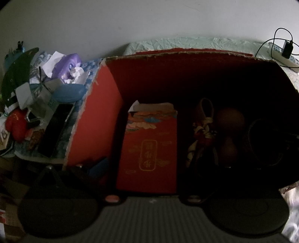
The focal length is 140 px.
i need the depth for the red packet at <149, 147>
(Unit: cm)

19.3

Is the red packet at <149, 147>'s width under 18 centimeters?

Yes

